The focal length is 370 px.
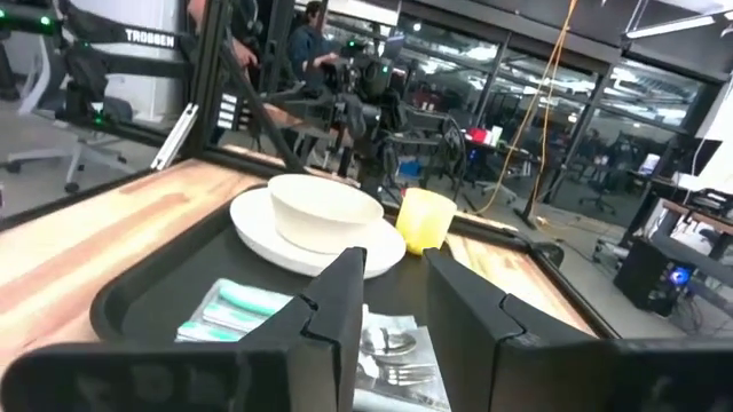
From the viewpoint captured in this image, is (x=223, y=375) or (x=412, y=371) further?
(x=412, y=371)

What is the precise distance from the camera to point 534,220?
4.135 metres

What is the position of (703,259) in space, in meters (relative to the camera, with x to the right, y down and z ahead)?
(2.595, 0.406, 2.823)

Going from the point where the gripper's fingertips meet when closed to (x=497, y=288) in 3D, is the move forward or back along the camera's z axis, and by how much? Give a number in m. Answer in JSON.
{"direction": "back", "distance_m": 0.032}

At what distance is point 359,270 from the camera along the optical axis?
90 millimetres

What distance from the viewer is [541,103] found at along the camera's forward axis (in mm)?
4249

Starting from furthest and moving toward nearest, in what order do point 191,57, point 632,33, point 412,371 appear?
point 632,33 > point 191,57 > point 412,371

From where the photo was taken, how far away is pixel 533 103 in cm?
426.7

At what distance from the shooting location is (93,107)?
75.5 cm

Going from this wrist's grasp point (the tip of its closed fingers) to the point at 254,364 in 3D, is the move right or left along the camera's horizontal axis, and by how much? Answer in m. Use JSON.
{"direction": "left", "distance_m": 0.021}

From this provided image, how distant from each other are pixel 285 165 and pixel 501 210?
3.664m

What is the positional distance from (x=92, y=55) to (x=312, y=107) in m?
0.474

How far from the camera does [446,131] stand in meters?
0.848

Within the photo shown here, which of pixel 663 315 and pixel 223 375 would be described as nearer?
pixel 223 375

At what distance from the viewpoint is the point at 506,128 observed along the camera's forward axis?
417.3cm

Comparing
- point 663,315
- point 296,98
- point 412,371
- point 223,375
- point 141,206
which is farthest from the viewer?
point 663,315

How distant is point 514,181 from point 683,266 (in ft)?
5.699

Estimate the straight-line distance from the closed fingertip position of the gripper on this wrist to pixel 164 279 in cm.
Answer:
34.4

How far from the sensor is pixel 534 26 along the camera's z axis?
408.5cm

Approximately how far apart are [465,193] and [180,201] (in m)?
3.791

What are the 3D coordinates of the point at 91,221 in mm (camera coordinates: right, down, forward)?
(-325, 18, 440)

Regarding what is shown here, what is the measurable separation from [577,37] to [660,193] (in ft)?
6.222

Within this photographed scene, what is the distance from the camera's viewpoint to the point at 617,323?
244.7cm

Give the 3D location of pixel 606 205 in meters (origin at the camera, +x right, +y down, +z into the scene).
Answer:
(2.862, -0.008, 4.376)

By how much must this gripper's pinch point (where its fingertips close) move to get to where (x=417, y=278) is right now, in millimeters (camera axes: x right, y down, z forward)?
(66, 85, 424)

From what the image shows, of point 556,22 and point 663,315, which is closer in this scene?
point 663,315

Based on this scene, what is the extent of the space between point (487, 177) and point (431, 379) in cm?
405.5
